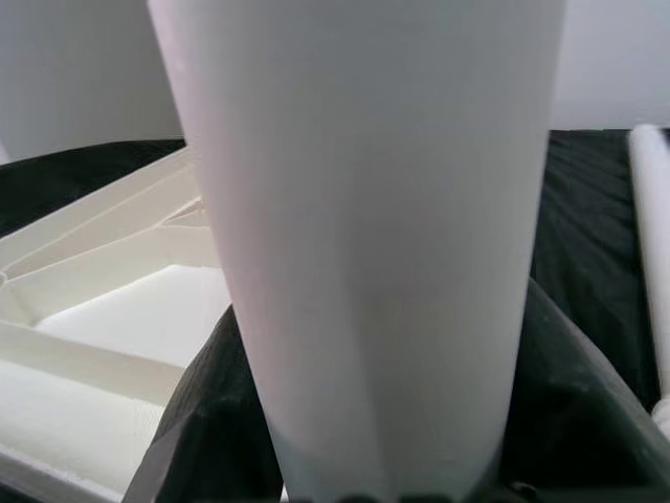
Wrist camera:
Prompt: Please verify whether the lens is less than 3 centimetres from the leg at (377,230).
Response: no

